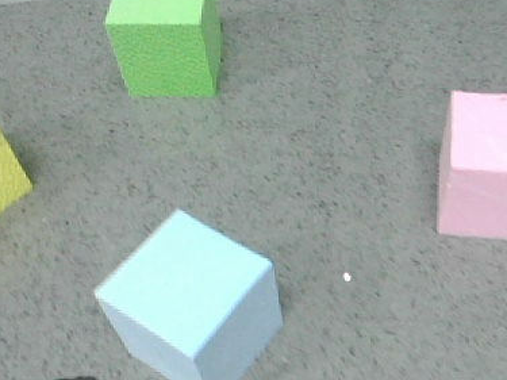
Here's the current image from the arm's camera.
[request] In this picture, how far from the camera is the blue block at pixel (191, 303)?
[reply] Maybe 30.5 cm.
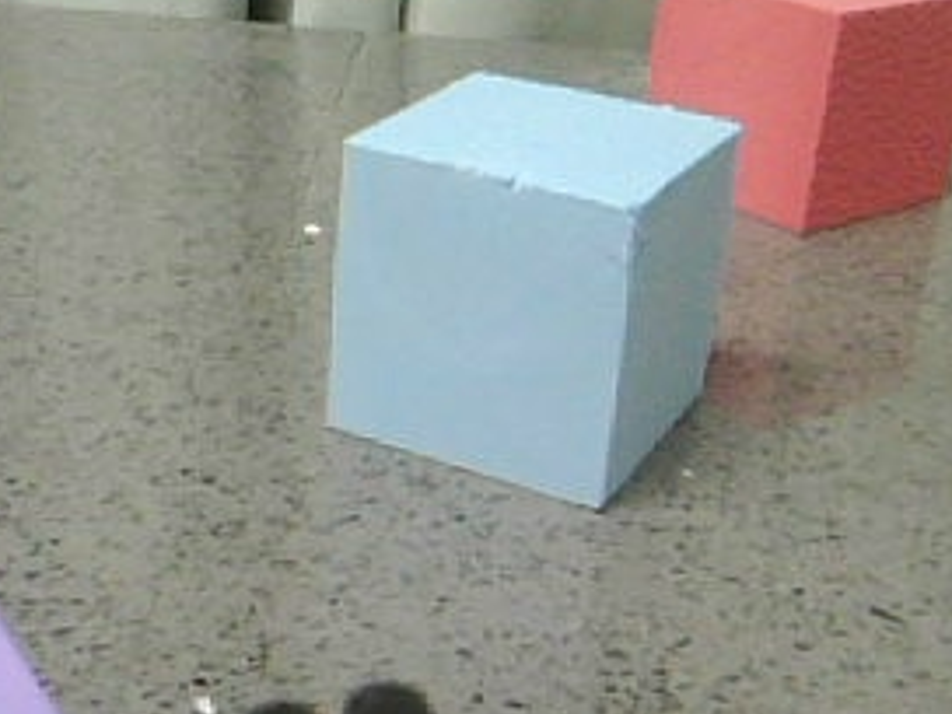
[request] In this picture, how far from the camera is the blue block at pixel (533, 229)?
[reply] Maybe 30.9 cm.
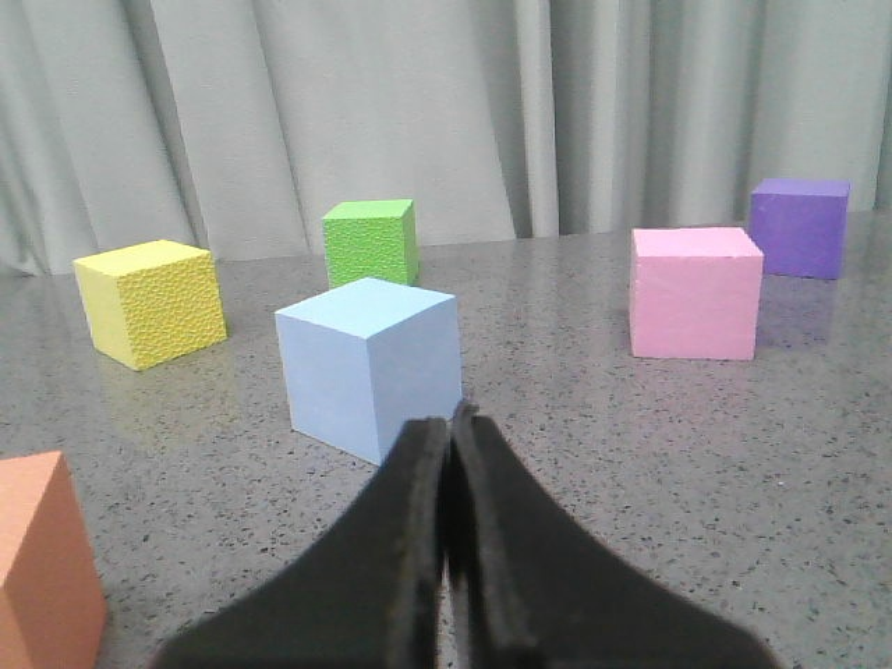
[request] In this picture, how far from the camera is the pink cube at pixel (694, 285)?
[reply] Maybe 36.3 cm.
